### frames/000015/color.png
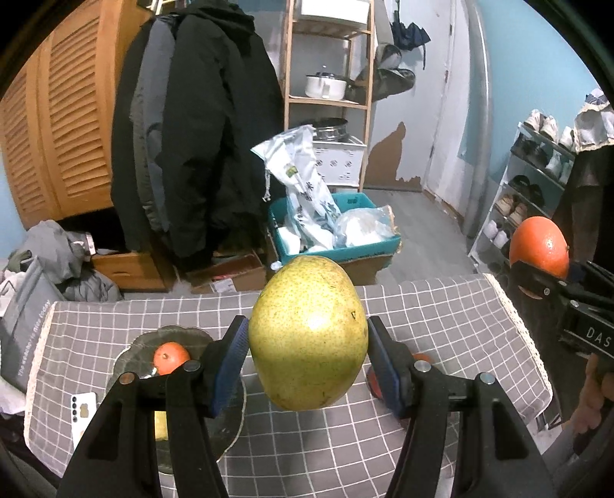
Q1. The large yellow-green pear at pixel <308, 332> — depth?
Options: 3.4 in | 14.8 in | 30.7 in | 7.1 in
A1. 3.4 in

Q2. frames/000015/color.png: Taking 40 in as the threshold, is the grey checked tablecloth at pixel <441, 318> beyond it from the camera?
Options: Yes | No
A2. No

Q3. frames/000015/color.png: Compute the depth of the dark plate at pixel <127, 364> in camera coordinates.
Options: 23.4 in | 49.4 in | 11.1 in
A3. 11.1 in

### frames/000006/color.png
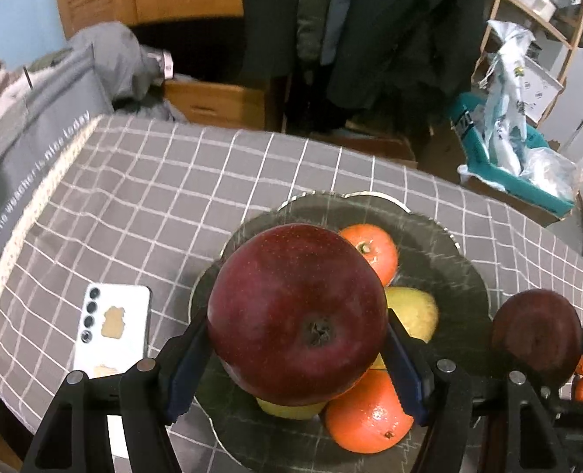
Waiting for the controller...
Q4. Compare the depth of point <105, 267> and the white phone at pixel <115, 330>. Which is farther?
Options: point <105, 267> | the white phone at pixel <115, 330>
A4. point <105, 267>

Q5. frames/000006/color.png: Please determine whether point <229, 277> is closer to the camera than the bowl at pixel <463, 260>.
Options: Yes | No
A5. Yes

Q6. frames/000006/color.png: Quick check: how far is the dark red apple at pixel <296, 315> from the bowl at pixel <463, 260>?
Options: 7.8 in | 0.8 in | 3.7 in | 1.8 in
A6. 7.8 in

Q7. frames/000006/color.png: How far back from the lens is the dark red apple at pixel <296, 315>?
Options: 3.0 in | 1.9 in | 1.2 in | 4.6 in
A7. 3.0 in

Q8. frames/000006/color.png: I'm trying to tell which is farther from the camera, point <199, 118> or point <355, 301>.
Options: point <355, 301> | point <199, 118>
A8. point <199, 118>

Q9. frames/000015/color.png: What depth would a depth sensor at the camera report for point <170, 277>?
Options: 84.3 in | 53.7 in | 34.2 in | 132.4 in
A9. 34.2 in

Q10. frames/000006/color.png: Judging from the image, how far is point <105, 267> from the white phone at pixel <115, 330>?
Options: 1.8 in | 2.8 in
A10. 2.8 in

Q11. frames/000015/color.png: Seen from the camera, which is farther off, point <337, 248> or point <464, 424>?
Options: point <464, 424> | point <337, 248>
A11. point <337, 248>

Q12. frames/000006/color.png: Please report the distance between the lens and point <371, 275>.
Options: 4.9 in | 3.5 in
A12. 3.5 in

